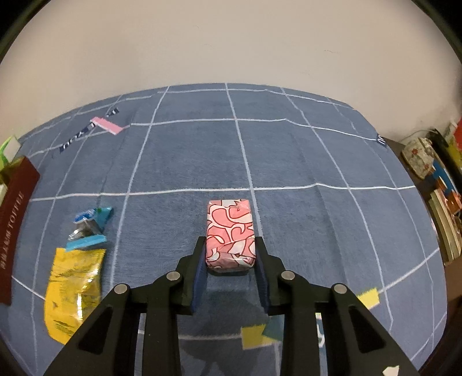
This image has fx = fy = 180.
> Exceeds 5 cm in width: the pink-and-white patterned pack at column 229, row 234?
Nope
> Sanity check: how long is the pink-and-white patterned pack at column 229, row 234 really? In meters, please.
0.050 m.
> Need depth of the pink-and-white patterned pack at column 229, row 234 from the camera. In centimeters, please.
I'd say 11.1 cm.
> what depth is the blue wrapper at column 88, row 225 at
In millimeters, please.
Roughly 114 mm.
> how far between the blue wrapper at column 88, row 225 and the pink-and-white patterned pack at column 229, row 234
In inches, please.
Around 4.7 in.
